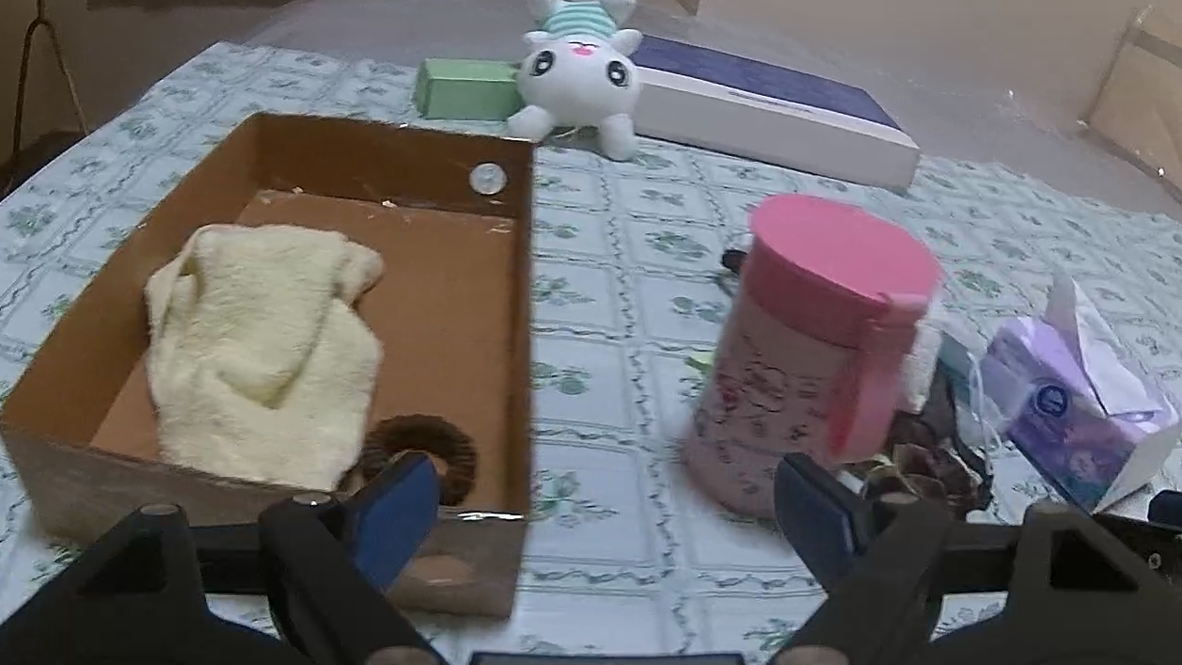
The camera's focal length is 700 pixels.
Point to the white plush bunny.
<580, 75>

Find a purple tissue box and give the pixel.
<1088, 414>

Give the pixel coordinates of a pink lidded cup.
<806, 357>

